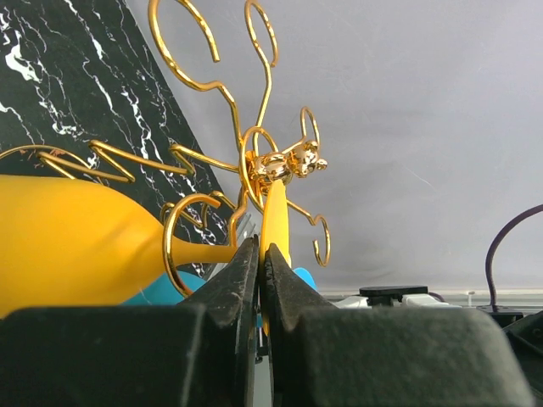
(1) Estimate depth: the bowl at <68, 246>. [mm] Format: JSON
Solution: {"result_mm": 156}
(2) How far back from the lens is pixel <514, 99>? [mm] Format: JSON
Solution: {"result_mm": 487}
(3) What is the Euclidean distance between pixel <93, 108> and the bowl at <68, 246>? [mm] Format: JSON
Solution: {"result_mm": 370}
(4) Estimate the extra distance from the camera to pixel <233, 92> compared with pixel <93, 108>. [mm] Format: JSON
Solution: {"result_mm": 157}
